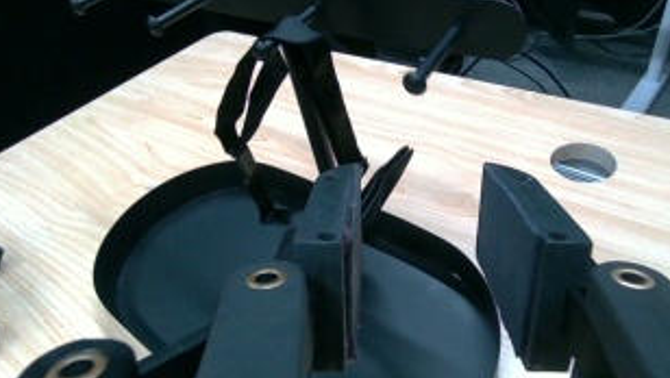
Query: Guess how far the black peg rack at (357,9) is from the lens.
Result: 19.9 centimeters
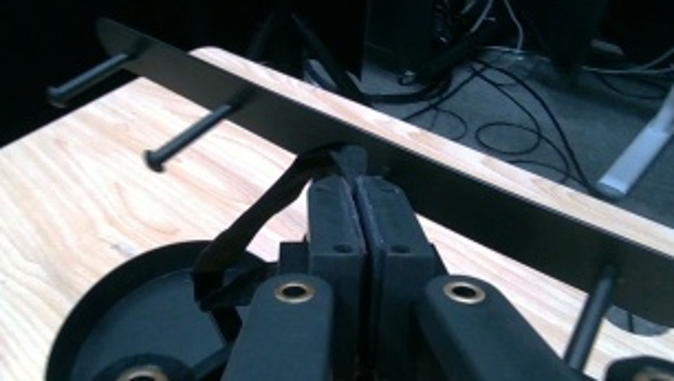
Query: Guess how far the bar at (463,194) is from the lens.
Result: 13.8 centimeters
